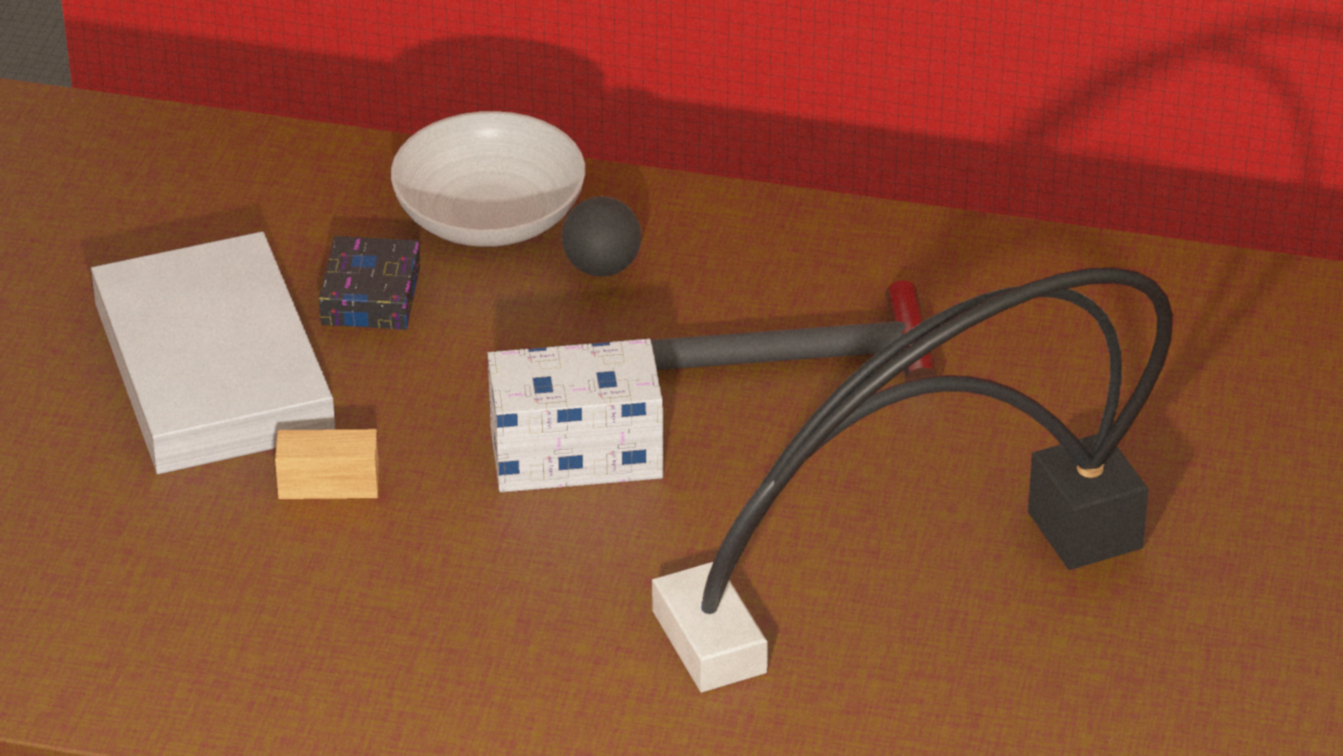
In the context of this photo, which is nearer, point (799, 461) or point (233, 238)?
point (799, 461)

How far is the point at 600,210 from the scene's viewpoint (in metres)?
3.50

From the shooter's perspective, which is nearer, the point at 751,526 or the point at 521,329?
the point at 751,526

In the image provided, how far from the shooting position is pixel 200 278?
346.9 centimetres

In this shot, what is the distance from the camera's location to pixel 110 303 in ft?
11.30

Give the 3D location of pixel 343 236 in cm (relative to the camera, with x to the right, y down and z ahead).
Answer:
(-27.3, -11.8, 352.8)

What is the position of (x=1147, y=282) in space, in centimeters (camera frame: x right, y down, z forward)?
(34.7, -7.0, 308.5)

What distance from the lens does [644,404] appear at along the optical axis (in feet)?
10.80

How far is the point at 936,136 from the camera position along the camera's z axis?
151.41 inches

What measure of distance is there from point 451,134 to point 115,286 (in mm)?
341

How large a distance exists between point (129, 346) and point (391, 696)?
0.42 meters

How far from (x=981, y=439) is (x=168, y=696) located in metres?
0.69

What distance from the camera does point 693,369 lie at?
3444 millimetres

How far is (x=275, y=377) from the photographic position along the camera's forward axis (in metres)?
3.38

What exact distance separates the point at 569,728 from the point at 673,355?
0.41 metres

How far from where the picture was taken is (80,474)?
3351 mm
